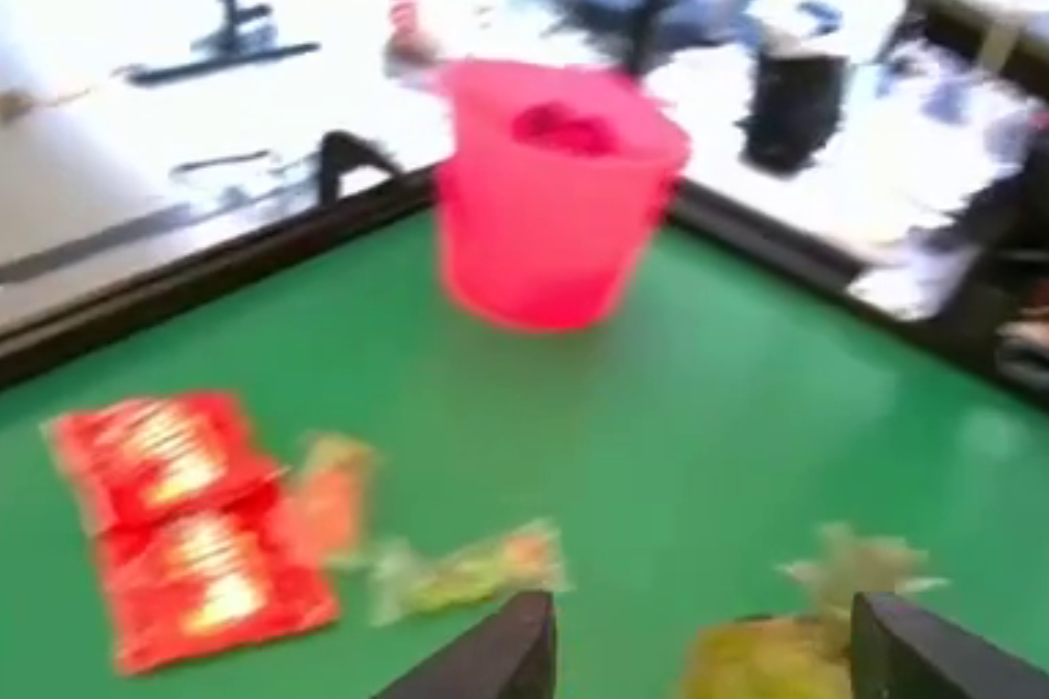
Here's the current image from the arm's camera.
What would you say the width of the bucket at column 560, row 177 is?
13.0cm.
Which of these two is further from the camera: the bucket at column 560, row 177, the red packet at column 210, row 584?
The bucket.
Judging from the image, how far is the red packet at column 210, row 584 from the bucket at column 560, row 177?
26.2cm.
